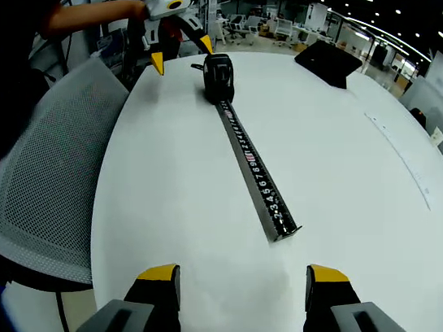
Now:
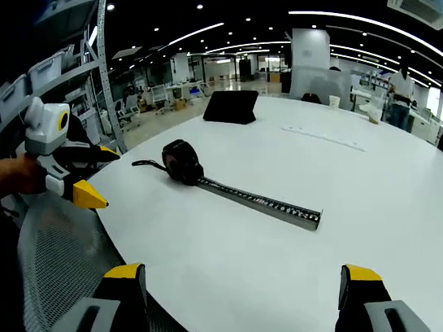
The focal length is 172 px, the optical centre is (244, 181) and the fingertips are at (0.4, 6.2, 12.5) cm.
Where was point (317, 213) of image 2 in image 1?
[293, 225]
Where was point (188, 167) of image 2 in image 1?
[216, 83]
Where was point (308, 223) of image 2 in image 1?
[272, 227]
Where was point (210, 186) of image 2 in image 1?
[225, 114]
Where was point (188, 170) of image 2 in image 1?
[215, 86]
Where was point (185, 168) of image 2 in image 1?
[214, 82]
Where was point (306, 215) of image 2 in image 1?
[278, 214]
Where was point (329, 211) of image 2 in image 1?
[308, 232]
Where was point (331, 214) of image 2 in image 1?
[307, 237]
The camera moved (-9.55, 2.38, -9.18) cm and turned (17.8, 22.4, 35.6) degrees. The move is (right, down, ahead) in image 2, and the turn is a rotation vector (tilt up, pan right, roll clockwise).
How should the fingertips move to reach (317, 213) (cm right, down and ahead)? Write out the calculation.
Same point in image 1: (293, 225)
Lens distortion: too large to triangulate
Estimated depth ≈ 25.1 cm
Right of the camera ≈ 11.6 cm
Down from the camera ≈ 5.1 cm
Offset = (right, down, depth) - fingertips = (11.6, 5.1, 25.1) - (0.4, 6.2, 12.5) = (11.2, -1.1, 12.6) cm
Would the fingertips close on that exact spot? no
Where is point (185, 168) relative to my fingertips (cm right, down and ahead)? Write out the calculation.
Same point in image 1: (214, 82)
Lens distortion: too large to triangulate
Estimated depth ≈ 33.1 cm
Right of the camera ≈ -11.7 cm
Down from the camera ≈ -2.7 cm
Offset = (right, down, depth) - fingertips = (-11.7, -2.7, 33.1) - (0.4, 6.2, 12.5) = (-12.1, -8.9, 20.6) cm
Would the fingertips close on that exact spot? no
